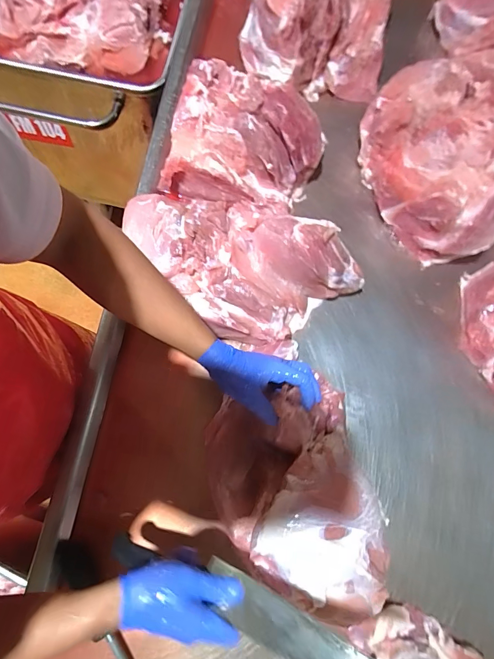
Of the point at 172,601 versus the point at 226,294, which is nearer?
the point at 172,601

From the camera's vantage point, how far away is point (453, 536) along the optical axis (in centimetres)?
52.8

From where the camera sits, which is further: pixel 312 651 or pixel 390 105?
pixel 390 105

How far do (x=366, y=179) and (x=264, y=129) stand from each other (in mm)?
209

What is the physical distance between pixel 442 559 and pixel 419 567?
1.45 inches

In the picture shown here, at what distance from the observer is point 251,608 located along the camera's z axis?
325 millimetres

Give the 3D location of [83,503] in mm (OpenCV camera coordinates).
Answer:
(-254, 272, 466)

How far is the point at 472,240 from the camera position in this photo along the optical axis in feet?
1.98

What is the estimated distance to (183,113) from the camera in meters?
0.57

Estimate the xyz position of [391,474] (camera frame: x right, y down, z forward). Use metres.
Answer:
(0.213, 0.230, 0.541)

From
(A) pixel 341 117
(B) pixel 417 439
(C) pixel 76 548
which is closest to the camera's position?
(C) pixel 76 548

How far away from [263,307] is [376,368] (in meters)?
0.21

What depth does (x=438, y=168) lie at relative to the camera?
615 mm

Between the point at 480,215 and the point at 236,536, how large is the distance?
57.4cm

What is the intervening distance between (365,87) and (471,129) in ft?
0.65

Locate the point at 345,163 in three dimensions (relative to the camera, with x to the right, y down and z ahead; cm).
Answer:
(16.4, -28.7, 69.4)

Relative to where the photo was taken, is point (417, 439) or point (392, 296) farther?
point (392, 296)

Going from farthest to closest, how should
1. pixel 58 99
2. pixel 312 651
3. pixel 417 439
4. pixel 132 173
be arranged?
pixel 132 173 → pixel 58 99 → pixel 417 439 → pixel 312 651

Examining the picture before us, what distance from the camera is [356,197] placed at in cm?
67.4

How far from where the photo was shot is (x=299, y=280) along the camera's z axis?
0.56m

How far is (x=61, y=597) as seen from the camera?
0.934ft

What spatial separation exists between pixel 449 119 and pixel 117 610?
80.8 centimetres

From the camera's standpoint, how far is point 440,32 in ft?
2.52
